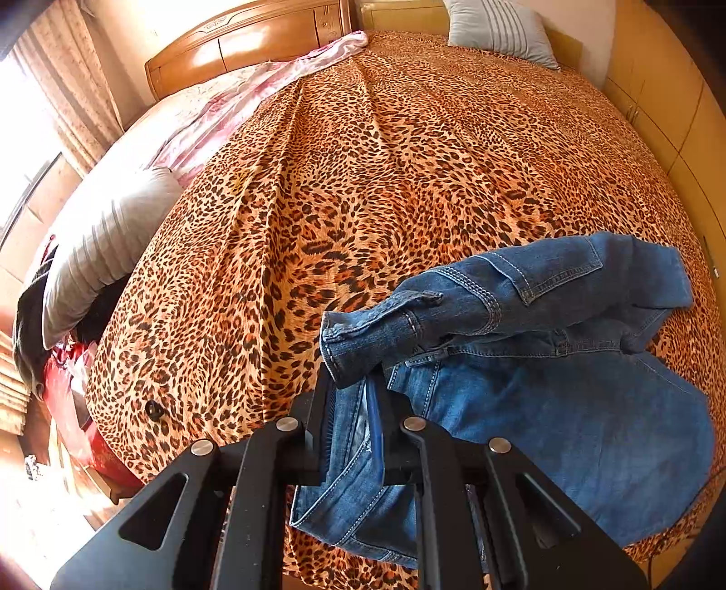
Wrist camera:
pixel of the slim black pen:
Not in view
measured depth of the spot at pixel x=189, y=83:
129.7 centimetres
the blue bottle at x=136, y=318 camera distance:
Not in the image
